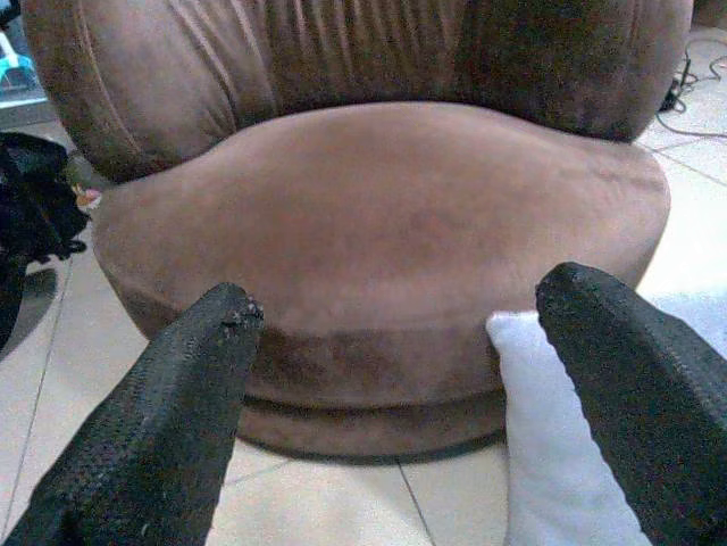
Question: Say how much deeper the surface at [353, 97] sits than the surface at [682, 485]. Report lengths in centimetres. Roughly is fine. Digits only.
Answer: 77

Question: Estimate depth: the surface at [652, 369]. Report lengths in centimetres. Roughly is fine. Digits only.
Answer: 7

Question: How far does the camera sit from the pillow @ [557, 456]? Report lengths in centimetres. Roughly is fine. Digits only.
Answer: 45

